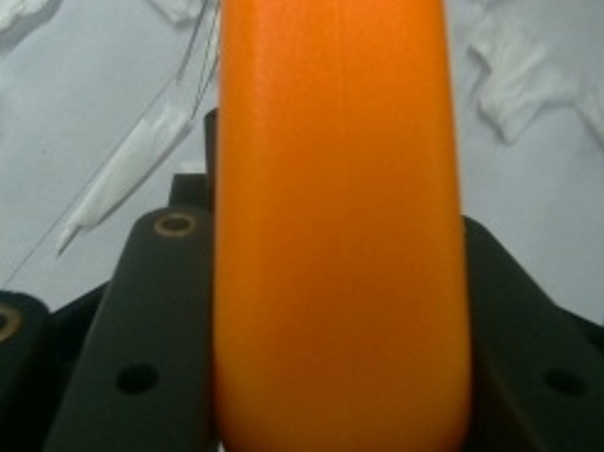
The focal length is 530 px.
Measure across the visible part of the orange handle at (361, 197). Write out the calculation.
True span ~ 3.0 cm
Edges: (218, 197), (458, 197)
Apparent span = 458 - 218 = 240 px
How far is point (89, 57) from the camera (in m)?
0.202
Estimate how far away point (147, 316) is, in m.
0.068
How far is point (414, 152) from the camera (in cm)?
6.4
